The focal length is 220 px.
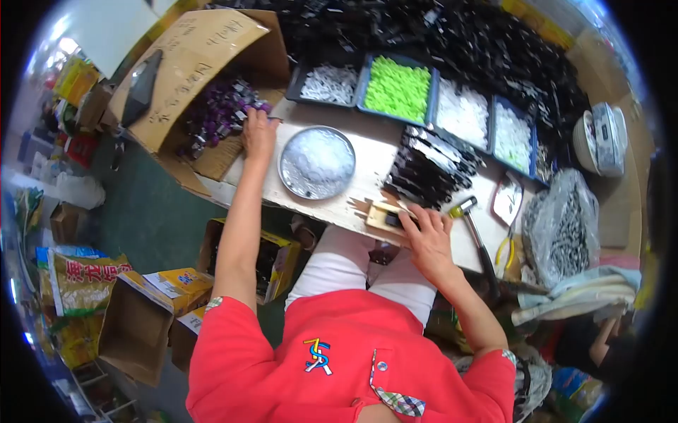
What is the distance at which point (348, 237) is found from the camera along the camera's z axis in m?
0.49

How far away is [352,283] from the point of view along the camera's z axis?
47.2 centimetres

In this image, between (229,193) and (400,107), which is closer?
(400,107)

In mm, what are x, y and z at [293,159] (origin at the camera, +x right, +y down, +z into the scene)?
(-75, -88, 413)

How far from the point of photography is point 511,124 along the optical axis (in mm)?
354

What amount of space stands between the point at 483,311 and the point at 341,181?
0.36 metres

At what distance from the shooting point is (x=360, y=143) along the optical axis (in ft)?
1.37

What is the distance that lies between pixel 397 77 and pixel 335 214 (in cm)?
31.3

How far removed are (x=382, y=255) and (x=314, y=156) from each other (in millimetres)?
362

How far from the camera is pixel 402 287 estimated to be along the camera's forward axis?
513mm

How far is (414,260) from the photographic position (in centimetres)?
32.0

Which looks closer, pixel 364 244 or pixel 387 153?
pixel 387 153

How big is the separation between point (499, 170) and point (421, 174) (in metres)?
0.23

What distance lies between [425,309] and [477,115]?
1.572 ft

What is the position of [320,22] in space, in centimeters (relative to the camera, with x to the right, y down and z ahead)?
(-2.1, -34.7, 30.5)

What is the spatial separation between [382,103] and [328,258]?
346 mm

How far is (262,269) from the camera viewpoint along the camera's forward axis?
71.2 cm

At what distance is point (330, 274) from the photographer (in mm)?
465

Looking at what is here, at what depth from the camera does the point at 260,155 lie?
37.7 cm

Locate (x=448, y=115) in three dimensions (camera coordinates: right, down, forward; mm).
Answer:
(245, -188, 384)
